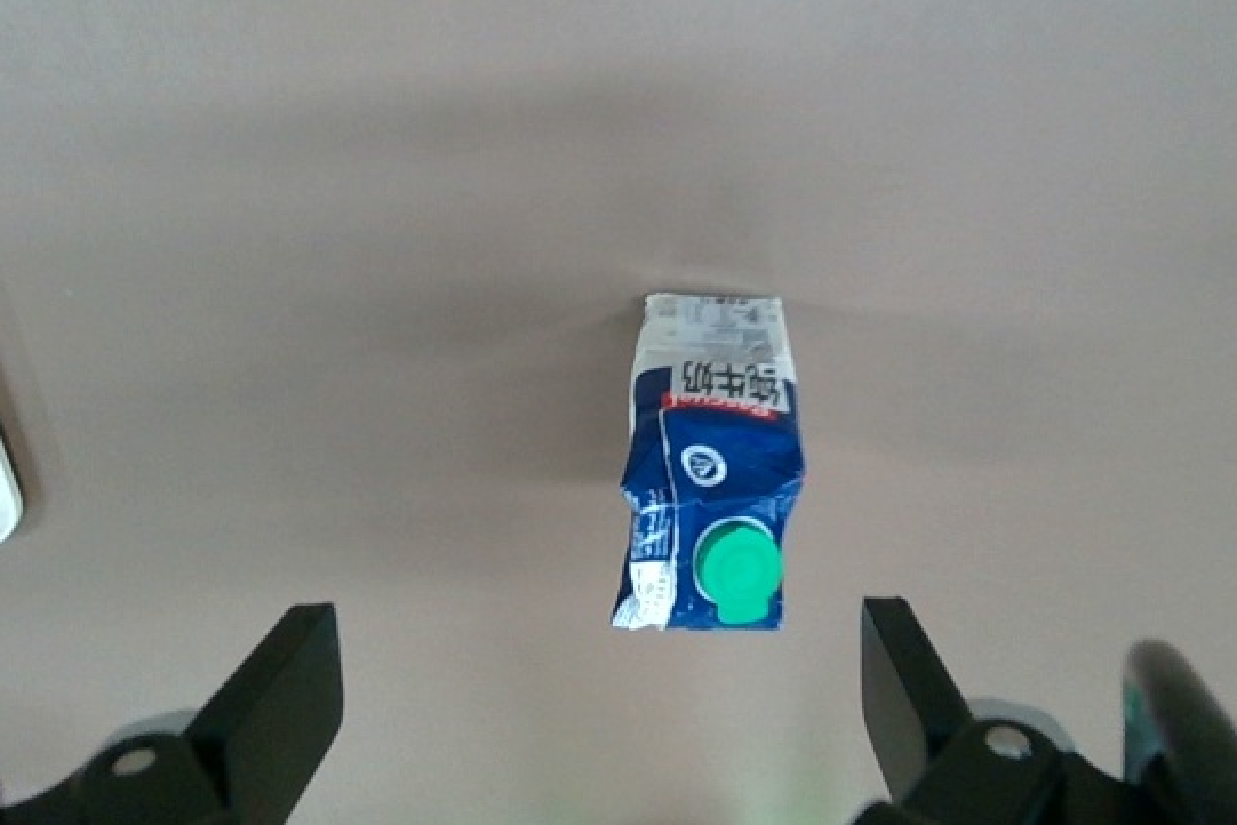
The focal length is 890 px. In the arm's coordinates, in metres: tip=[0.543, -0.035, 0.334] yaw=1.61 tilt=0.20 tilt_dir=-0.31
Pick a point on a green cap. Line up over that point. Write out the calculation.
Green cap: pixel (737, 556)
Going straight down, the gripper lands at: (675, 214)
Error right in the picture ≈ 0.030 m
Error up in the picture ≈ -0.085 m
Picture right, in the arm's axes = (cos(yaw), sin(yaw)) = (cos(1.61), sin(1.61)) = (-0.039, 0.999)
Picture up, in the arm's axes = (-sin(yaw), cos(yaw)) = (-0.999, -0.039)
Move = error right * picture right + error up * picture up = 0.030 * (-0.039, 0.999) + (-0.085) * (-0.999, -0.039) = (0.084, 0.033) m
Target = tip + move = (0.543, -0.035) + (0.084, 0.033) = (0.627, -0.002) m
Distance to move = sqrt(0.084^2 + 0.033^2) = 0.090 m
Lined up before moving (within 0.02 m)? 0.090 >= 0.02, so no
